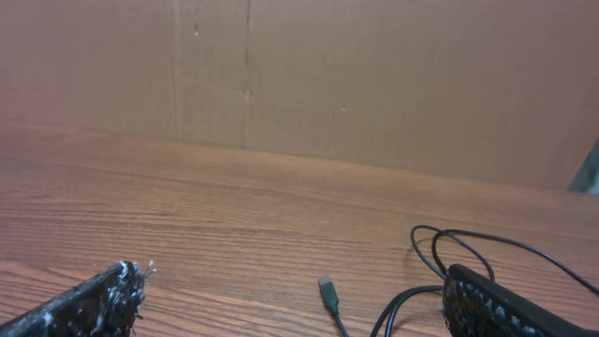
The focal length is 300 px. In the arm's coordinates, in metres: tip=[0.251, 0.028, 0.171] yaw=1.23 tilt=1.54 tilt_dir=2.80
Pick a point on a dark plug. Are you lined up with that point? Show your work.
Dark plug: at (327, 292)
Going straight down, the gripper lands: below the image
Offset right in the image ≈ 0.046 m
Offset up in the image ≈ 0.153 m
Image right, in the arm's axes = (cos(yaw), sin(yaw)) = (cos(1.23), sin(1.23)) = (0.334, 0.942)
Image up, in the arm's axes = (-sin(yaw), cos(yaw)) = (-0.942, 0.334)
Move = offset right × image right + offset up × image up = 0.046 × (0.334, 0.942) + 0.153 × (-0.942, 0.334) = (-0.129, 0.094) m
Goal = tip + move = (0.251, 0.028) + (-0.129, 0.094) = (0.122, 0.122) m
Length of the move = √((-0.129)² + 0.094²) = 0.160 m
Lined up (within 0.02 m)? 0.160 ≥ 0.02, so no
